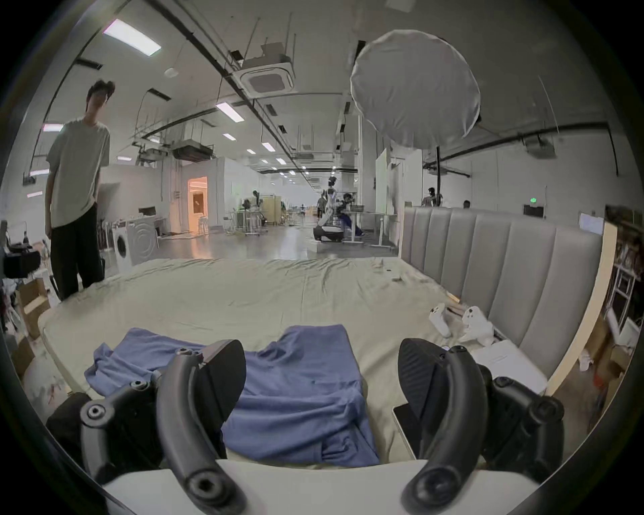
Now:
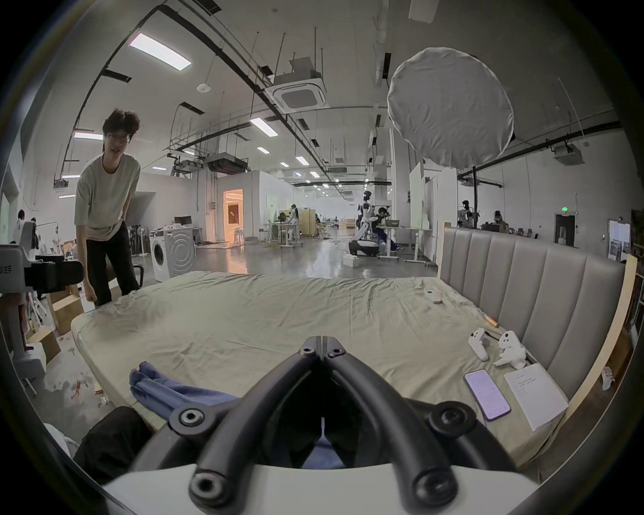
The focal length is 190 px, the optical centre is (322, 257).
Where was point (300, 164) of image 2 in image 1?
[267, 151]
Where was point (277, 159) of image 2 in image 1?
[243, 145]
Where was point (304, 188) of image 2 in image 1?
[271, 175]
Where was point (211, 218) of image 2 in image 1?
[175, 208]
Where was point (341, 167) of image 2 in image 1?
[308, 153]
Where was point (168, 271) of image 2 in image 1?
[130, 263]
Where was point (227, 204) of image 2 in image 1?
[191, 193]
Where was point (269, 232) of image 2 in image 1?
[234, 220]
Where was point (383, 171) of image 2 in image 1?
[350, 158]
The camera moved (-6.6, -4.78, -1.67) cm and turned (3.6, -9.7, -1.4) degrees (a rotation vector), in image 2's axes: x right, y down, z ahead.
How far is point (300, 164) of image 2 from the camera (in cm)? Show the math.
Match in image 1: (267, 151)
Lens distortion: too large to triangulate
Depth by eye ≈ 770.8 cm
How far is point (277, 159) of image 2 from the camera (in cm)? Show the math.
Match in image 1: (243, 145)
Lens distortion: too large to triangulate
Depth by eye ≈ 757.9 cm
